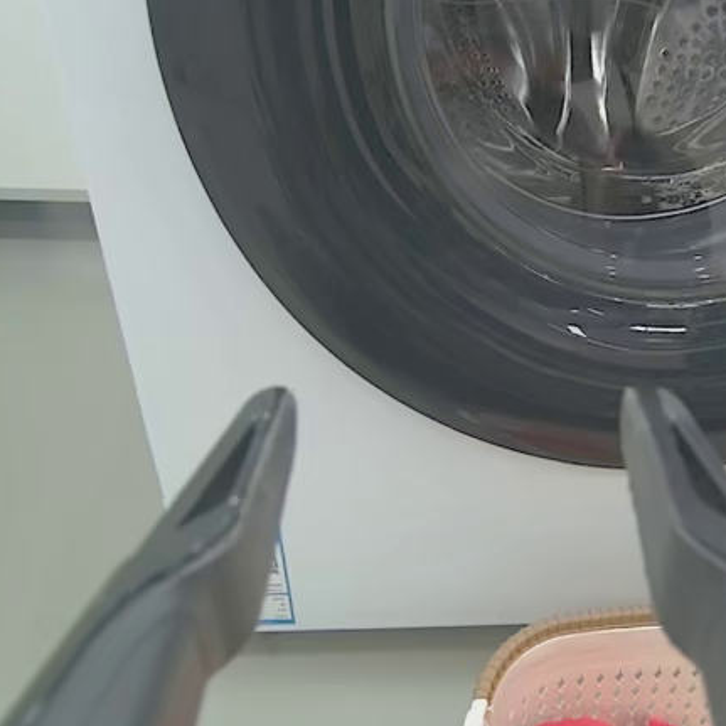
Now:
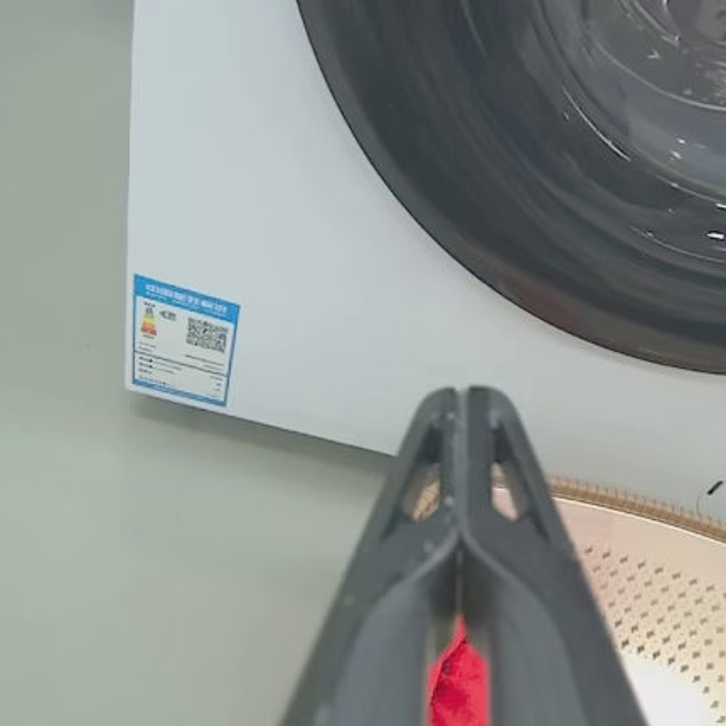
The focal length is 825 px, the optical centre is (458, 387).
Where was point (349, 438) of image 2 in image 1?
[427, 621]
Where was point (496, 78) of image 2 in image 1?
[442, 259]
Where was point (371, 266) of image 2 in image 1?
[389, 452]
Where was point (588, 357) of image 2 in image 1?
[620, 476]
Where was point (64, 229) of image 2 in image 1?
[119, 491]
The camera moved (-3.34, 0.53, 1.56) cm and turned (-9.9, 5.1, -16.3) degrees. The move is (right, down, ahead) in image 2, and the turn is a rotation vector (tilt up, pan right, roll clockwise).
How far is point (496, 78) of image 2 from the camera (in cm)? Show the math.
Match in image 1: (442, 259)
Lens distortion: small
Corrected for the turn = (442, 259) rotated by (9.9, -5.1, 16.3) degrees = (426, 99)
Disparity in x = 426 − 496 = -70 px
Pixels from centre = 426 − 458 = -32 px
Depth = (focal length × move right − pixels from centre × move ahead) / disparity = (825 × (-3.34) − (-32) × 1.56) / (-70) = (-2755.5 − (-49.92)) / (-70) = -2705.58 / (-70) = 38.7 cm
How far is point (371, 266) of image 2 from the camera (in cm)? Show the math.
Match in image 1: (389, 452)
Lens distortion: small
Corrected for the turn = (389, 452) rotated by (9.9, -5.1, 16.3) degrees = (319, 278)
Disparity in x = 319 − 371 = -52 px
Pixels from centre = 319 − 458 = -139 px
Depth = (focal length × move right − pixels from centre × move ahead) / disparity = (825 × (-3.34) − (-139) × 1.56) / (-52) = (-2755.5 − (-216.84)) / (-52) = -2538.66 / (-52) = 48.8 cm
